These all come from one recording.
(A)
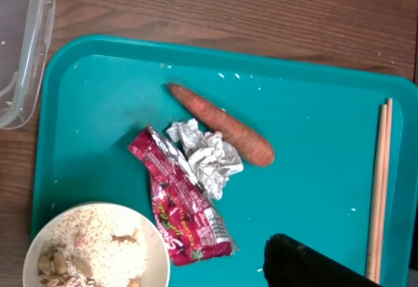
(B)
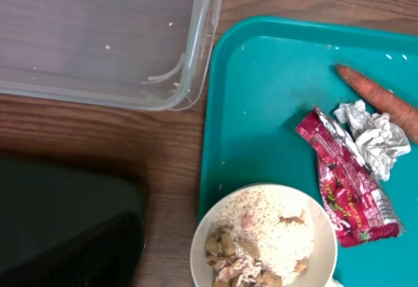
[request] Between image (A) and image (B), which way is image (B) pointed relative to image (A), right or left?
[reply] left
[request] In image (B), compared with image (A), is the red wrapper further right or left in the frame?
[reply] right
